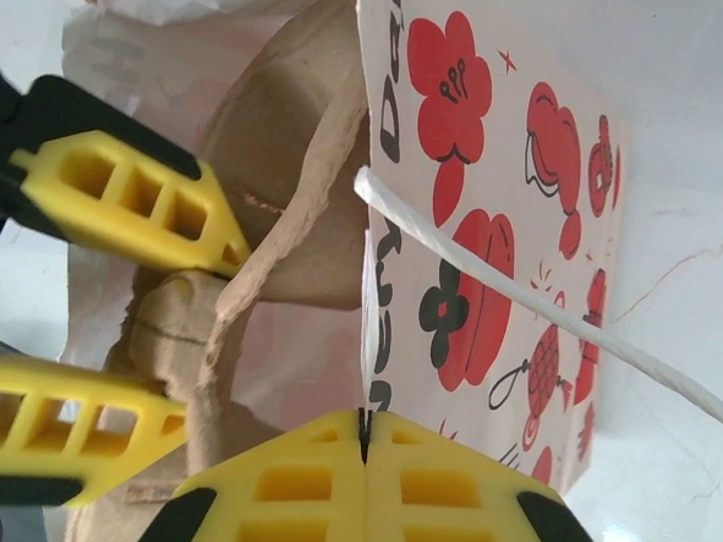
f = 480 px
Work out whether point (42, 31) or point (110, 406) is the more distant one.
point (42, 31)
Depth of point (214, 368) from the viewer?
~10.6 cm
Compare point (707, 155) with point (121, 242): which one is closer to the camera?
point (121, 242)
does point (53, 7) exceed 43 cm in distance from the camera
yes
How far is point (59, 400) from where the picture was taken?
~10.2 cm
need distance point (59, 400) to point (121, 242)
~3.7 cm
